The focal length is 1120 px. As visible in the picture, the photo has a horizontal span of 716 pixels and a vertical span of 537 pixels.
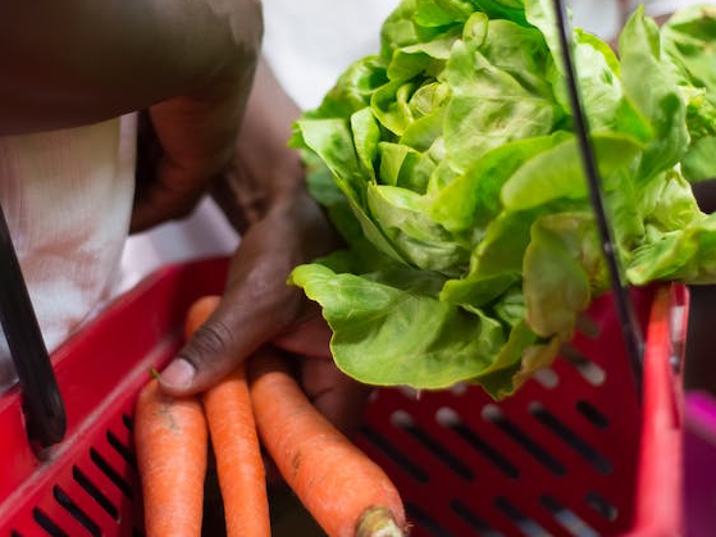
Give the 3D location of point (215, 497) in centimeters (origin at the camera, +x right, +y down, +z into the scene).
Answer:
(-10, 16, 75)

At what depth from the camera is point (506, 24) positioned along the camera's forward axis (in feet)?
2.25

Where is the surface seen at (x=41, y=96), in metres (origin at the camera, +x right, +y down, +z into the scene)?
(-0.14, -0.08, 0.50)

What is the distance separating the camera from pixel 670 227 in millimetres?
723

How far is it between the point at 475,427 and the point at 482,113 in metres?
0.27

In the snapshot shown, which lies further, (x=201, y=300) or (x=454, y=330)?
(x=201, y=300)

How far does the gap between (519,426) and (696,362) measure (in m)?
1.43

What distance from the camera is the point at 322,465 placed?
68cm

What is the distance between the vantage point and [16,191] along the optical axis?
2.09ft

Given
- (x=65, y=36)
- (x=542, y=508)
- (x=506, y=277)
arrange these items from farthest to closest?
(x=542, y=508)
(x=506, y=277)
(x=65, y=36)

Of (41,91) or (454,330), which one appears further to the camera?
(454,330)

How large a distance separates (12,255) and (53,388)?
0.27 ft

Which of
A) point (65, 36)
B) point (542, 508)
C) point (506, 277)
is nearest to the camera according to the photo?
point (65, 36)

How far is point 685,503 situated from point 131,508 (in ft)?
2.72

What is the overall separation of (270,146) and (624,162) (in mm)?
351

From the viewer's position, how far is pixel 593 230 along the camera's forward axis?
0.61 metres

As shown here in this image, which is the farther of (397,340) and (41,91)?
(397,340)

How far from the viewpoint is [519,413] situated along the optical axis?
2.70 ft

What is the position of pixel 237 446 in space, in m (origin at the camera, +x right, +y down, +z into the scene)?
(-0.08, 0.11, 0.72)

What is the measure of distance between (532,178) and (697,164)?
289 mm

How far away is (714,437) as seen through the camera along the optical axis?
4.21 feet

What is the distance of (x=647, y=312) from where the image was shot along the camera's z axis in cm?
74

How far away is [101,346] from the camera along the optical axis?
74 centimetres
